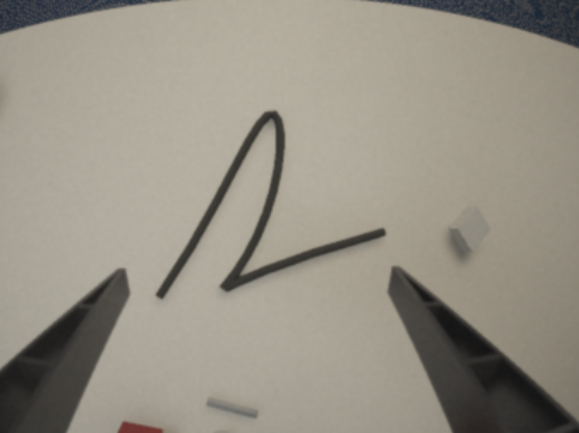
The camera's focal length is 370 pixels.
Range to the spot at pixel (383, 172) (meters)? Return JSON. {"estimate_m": 0.26}
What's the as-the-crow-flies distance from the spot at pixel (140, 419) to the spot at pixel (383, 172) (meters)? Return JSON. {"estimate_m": 0.25}
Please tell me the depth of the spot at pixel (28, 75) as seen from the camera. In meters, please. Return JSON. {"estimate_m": 0.21}
